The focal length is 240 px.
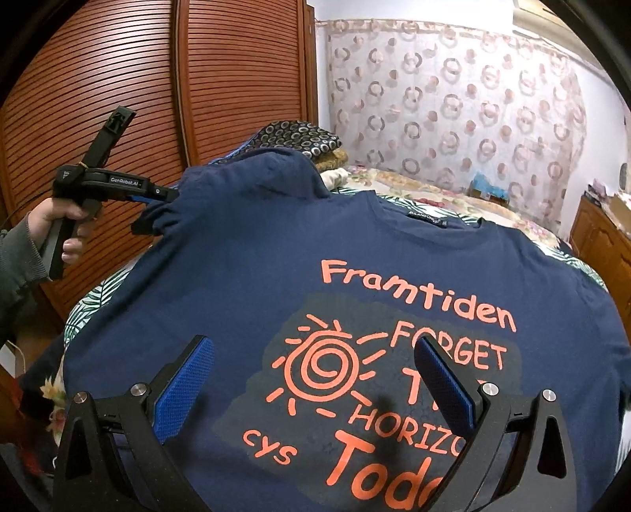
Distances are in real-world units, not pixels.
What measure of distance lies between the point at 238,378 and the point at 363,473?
0.345 ft

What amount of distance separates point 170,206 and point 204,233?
2.41 inches

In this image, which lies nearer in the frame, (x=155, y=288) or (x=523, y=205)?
(x=155, y=288)

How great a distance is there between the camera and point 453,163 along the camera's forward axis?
1566mm

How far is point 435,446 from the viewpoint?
10.7cm

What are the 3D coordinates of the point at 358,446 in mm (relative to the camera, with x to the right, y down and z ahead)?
(24, 101, 114)

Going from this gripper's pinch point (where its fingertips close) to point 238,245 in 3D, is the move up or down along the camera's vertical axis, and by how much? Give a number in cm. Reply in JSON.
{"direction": "up", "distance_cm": 6.5}

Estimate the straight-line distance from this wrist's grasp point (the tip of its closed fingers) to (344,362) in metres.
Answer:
0.052

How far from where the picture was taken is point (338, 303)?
0.705 feet

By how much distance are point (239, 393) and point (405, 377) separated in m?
0.114

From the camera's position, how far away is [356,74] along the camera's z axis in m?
1.570

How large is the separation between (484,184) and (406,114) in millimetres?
798

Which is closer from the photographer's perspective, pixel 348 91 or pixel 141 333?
pixel 141 333

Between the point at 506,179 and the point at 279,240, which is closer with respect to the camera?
the point at 279,240

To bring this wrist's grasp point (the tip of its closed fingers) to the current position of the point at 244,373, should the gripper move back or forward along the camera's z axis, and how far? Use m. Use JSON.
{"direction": "forward", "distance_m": 0.031}

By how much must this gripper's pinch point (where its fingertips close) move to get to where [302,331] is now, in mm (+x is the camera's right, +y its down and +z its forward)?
(-12, 13, 62)

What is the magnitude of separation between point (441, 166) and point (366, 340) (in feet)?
6.349

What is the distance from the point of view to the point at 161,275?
0.246 m

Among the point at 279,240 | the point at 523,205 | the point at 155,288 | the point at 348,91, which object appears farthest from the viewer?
the point at 348,91

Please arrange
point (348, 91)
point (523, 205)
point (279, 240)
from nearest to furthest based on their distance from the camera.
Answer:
point (279, 240), point (523, 205), point (348, 91)

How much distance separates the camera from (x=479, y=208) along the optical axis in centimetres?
101.0

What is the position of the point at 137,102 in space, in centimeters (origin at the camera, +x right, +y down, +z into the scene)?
(-57.5, -53.7, 49.5)

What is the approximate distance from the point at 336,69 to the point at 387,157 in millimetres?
937

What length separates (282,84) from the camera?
942mm

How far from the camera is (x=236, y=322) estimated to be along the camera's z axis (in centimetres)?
20.2

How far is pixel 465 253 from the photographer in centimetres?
26.4

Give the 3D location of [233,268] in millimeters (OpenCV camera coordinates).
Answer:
(-89, -2, 258)
